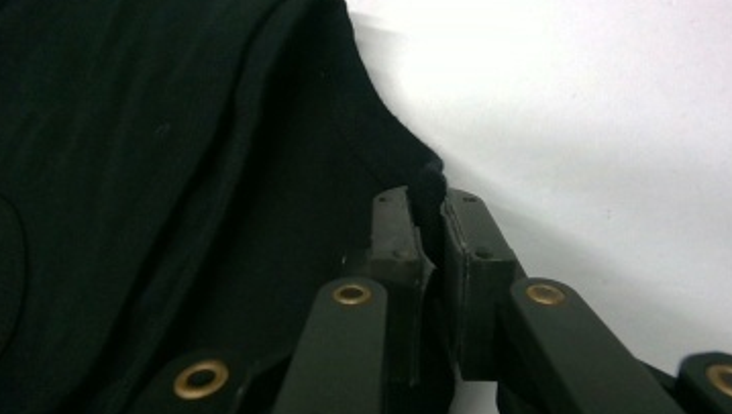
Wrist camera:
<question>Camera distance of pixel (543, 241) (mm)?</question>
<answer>114 mm</answer>
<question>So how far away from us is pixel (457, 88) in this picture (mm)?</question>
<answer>140 mm</answer>
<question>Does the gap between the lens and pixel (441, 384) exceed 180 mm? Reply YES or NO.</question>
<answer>NO</answer>
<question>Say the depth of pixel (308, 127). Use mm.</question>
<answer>130 mm</answer>
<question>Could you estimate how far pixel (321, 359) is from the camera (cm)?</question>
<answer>5.7 cm</answer>
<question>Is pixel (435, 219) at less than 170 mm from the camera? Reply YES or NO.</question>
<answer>YES</answer>
